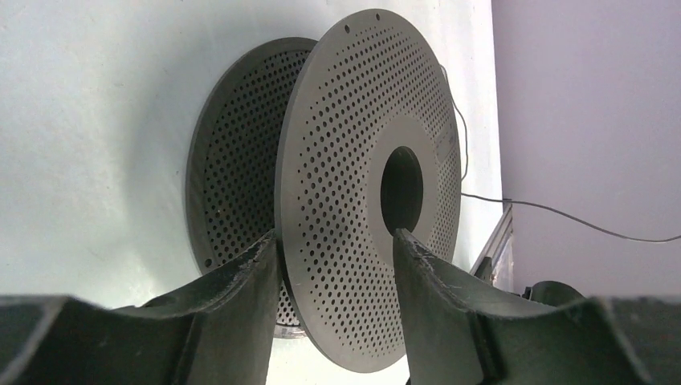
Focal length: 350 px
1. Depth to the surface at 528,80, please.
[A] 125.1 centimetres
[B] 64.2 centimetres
B
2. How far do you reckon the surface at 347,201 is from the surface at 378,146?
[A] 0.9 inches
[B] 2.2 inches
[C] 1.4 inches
C
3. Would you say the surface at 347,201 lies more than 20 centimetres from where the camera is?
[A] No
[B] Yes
A
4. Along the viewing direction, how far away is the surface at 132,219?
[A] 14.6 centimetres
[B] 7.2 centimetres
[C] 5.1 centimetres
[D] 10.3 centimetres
A
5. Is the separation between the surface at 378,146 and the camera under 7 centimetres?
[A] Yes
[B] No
B
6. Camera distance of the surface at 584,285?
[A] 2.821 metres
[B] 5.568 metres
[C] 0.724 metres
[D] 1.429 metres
C
